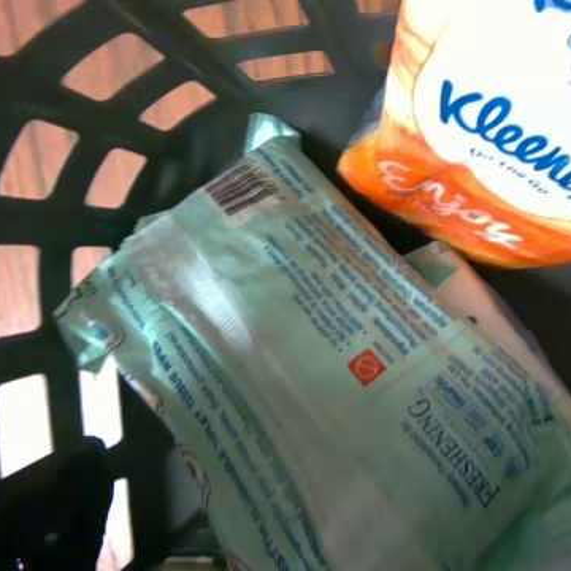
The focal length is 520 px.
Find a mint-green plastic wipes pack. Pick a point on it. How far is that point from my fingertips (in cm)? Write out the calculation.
Where the fingertips would meet: pixel (348, 468), depth ≈ 9.5 cm
Mint-green plastic wipes pack: pixel (375, 438), depth ≈ 8.6 cm
Forward = object depth - fingertip depth = 8.6 - 9.5 = -0.9 cm
Right of the fingertips ≈ 0.5 cm
Down from the fingertips ≈ -0.8 cm
Straight-line distance = √(forward² + right² + down²) = √((-0.9)² + 0.5² + (-0.8)²) = 1.3 cm
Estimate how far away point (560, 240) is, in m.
0.093
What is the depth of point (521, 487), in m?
0.085
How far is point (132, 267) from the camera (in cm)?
10.8
